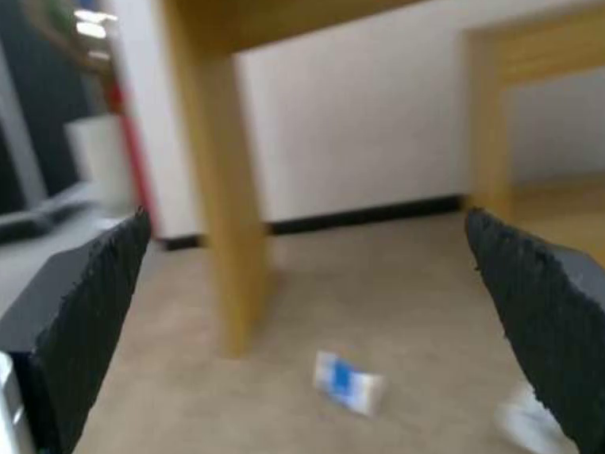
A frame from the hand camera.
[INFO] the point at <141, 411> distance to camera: 0.88 m
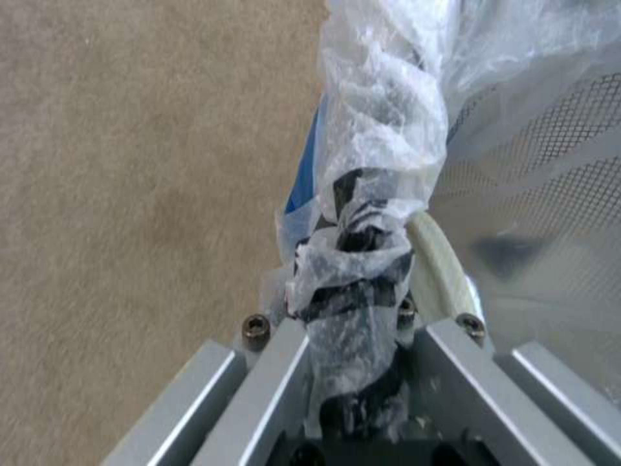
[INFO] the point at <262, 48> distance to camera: 0.49 m
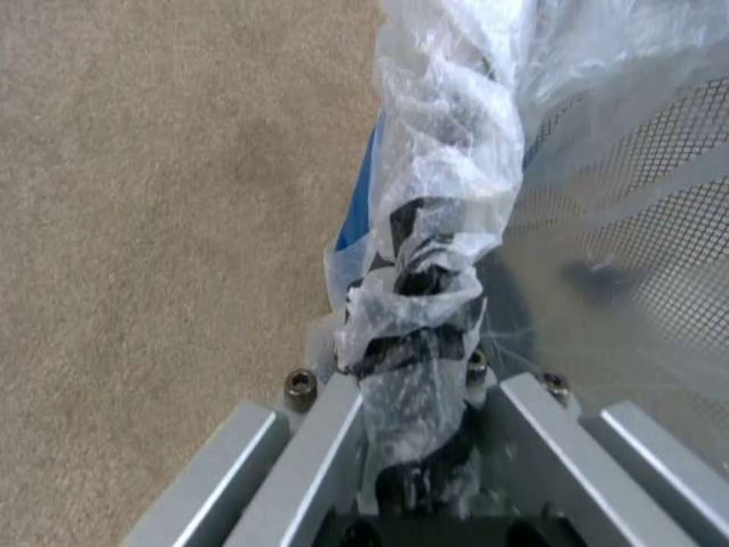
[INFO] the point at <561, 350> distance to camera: 0.26 m
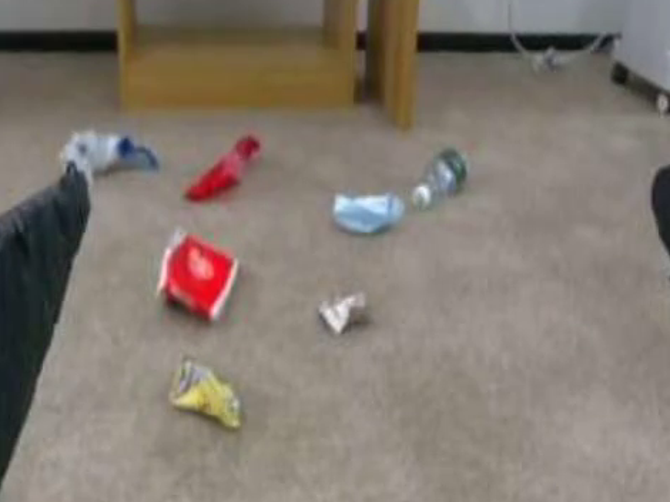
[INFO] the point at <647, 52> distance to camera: 1.88 m
